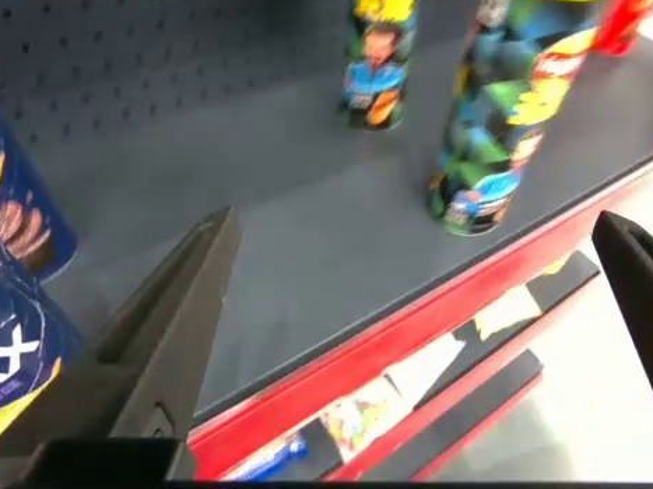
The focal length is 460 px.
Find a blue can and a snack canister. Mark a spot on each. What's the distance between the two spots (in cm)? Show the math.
Blue can: at (9, 337), depth: about 16.4 cm
Snack canister: at (523, 56), depth: about 27.7 cm
Difference in the image plane: about 26.4 cm
Depth difference = 27.7 - 16.4 = 11.3 cm
Straight-line distance = sqrt(difference in the image plane^2 + depth difference^2) = sqrt(26.4^2 + 11.3^2) = 28.7 cm
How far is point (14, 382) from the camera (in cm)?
17.4
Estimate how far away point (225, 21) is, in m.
0.421
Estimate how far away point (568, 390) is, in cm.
133.2
